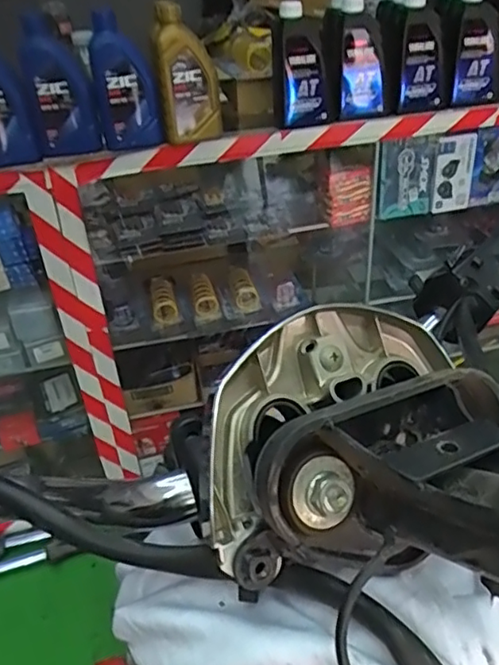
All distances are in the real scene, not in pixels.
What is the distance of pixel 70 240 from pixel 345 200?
592 mm

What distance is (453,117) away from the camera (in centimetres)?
128.2

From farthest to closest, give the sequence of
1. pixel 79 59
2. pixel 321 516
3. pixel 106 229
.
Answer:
pixel 106 229
pixel 79 59
pixel 321 516

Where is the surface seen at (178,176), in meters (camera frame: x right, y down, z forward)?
(-0.172, -0.376, 1.460)

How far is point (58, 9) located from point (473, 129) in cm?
96.4

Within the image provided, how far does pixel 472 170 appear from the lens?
1363mm

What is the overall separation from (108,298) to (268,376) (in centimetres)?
218.7

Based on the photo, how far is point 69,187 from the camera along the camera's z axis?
3.940 feet

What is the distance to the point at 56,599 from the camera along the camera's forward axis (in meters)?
1.46

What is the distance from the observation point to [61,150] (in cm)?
114.9

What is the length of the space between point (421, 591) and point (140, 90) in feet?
3.51

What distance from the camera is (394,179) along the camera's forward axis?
1.34 meters

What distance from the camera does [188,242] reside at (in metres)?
1.33

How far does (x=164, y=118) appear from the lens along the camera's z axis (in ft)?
3.79

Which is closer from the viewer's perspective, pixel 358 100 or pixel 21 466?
pixel 358 100

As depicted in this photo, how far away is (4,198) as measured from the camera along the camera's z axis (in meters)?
1.18

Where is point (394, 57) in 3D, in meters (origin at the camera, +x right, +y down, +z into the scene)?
(0.285, -0.540, 1.176)

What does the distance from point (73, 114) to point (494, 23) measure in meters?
0.84

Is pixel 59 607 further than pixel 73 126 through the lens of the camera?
Yes

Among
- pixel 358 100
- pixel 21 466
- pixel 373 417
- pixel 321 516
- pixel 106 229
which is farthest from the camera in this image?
pixel 21 466

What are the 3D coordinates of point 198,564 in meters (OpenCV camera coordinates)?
(-0.021, 0.097, 0.253)

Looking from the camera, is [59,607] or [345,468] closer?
[345,468]

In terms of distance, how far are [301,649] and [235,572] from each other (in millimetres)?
35
